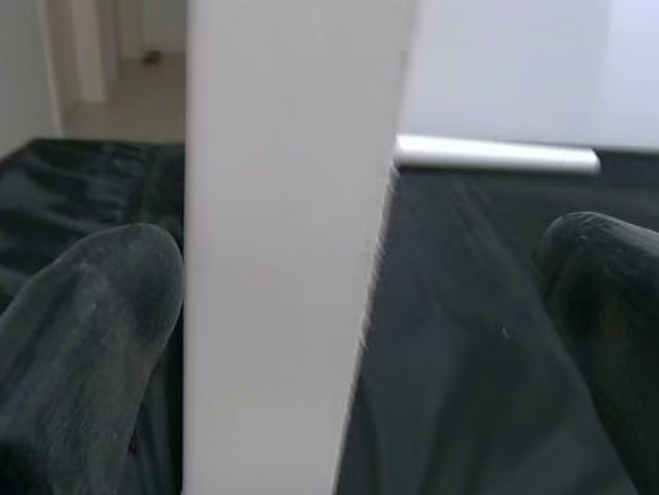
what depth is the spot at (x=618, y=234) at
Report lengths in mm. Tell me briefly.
Depth: 86 mm.
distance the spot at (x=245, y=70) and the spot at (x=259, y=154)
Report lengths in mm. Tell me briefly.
Looks like 17 mm.
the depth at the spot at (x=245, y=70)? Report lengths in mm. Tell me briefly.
I'd estimate 114 mm.
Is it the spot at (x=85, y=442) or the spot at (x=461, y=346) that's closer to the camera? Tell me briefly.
That's the spot at (x=85, y=442).
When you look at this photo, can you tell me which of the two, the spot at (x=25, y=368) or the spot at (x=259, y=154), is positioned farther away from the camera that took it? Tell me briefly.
The spot at (x=259, y=154) is the more distant one.
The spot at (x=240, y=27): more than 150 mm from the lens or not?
no
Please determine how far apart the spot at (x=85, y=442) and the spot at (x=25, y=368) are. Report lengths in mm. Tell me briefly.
I get 11 mm.
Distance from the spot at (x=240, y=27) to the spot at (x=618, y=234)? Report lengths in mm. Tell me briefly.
The distance is about 74 mm.
